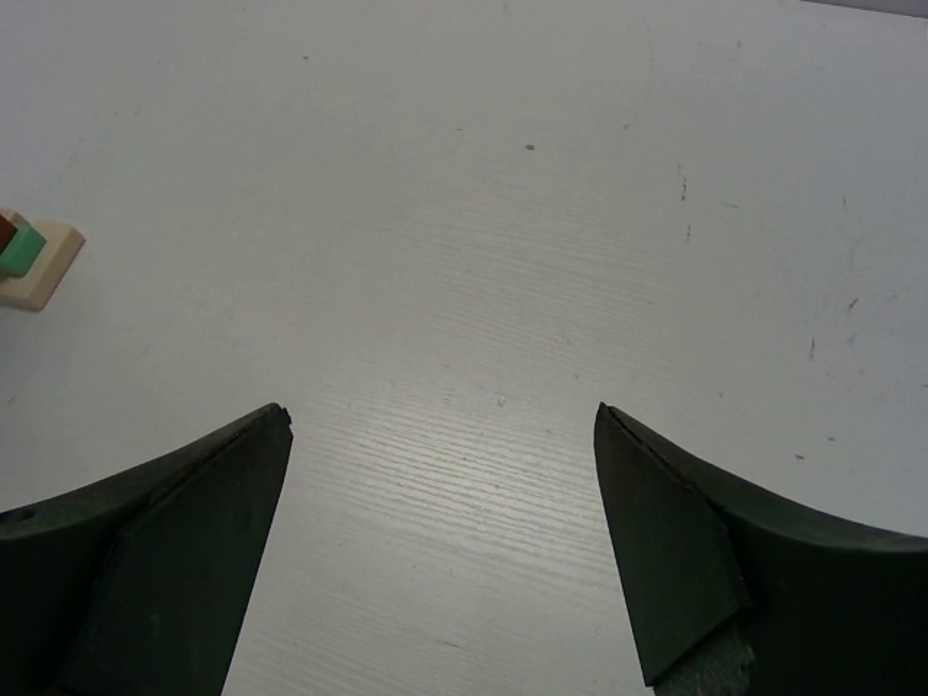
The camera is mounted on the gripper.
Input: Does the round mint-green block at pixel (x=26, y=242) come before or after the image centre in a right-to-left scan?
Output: after
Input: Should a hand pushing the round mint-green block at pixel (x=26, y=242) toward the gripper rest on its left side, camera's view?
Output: yes
